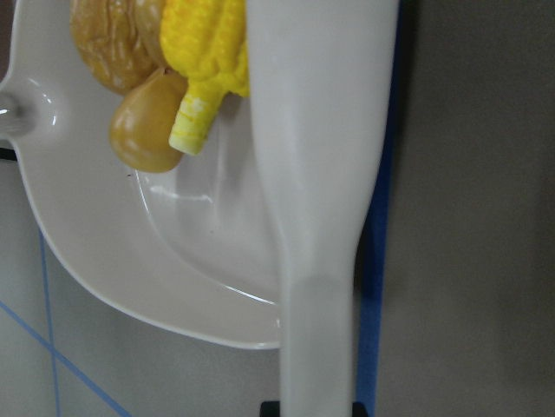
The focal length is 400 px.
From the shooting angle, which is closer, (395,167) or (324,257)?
(324,257)

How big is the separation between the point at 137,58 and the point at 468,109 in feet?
0.489

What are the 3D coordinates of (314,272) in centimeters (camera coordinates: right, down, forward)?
(1.0, 1.9, 11.6)

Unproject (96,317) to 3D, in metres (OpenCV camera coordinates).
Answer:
(-0.170, 0.103, 0.375)

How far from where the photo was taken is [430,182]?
0.155 m

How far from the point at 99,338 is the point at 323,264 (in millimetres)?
336

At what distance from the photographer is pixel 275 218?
0.118 m

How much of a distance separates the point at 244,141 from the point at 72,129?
0.118 metres

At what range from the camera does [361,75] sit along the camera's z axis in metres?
0.109

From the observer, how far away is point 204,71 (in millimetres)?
164

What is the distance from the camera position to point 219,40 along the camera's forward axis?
157 millimetres

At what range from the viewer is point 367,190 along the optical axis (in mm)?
117

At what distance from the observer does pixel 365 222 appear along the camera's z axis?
17.6 cm

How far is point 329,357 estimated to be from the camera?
0.118m

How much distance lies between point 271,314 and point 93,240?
11.4 centimetres

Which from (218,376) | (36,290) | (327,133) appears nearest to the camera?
(327,133)

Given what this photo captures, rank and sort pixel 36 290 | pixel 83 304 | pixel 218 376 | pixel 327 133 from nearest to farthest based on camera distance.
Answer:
pixel 327 133, pixel 218 376, pixel 83 304, pixel 36 290

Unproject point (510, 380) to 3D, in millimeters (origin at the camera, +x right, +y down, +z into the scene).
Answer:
(84, 63, 145)

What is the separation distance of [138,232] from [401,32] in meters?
0.184

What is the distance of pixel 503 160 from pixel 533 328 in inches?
2.33

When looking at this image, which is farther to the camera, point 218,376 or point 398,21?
point 218,376

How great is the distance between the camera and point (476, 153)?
143 millimetres

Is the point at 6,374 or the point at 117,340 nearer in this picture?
the point at 117,340
